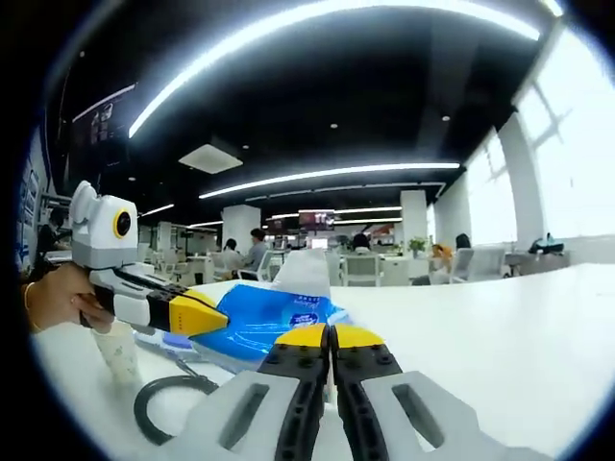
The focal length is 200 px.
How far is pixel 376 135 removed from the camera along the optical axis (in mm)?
3136

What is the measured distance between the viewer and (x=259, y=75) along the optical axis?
172.9cm

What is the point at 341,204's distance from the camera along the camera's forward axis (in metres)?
5.284

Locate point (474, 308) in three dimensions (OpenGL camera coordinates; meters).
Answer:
(0.428, -0.217, -0.448)

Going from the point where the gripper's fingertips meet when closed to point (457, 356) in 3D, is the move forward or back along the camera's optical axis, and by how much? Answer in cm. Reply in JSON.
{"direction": "forward", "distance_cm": 11.3}

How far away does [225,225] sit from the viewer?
484.0 centimetres

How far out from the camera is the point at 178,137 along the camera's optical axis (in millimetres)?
2435

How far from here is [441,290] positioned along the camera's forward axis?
0.751m

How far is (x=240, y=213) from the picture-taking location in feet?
16.399

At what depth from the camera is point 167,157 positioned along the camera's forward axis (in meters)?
2.860

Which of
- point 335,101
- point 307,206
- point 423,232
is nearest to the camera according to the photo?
point 335,101

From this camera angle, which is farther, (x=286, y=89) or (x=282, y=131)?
(x=282, y=131)

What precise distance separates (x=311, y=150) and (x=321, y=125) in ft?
2.364

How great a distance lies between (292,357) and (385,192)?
215.47 inches

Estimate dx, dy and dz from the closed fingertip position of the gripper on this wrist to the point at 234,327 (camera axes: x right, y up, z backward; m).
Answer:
(-0.089, -0.024, -0.020)

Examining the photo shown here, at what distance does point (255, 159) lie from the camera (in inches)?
142.32

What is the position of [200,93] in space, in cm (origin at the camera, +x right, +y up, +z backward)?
(-159.7, 177.7, -174.1)

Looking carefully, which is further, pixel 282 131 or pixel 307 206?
pixel 307 206

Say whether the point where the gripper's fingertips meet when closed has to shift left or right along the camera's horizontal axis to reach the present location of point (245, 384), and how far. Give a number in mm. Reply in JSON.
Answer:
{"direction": "left", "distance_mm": 40}

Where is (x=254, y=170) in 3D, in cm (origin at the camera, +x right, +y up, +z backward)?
(-153.3, 134.7, -398.5)

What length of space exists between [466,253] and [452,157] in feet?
8.403

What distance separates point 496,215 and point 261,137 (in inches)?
159.98

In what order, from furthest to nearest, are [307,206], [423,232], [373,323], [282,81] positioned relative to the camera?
[307,206] → [423,232] → [282,81] → [373,323]

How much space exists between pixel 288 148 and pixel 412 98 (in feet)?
7.392

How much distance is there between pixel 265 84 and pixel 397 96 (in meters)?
1.723

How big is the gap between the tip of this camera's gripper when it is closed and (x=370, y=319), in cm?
42.4
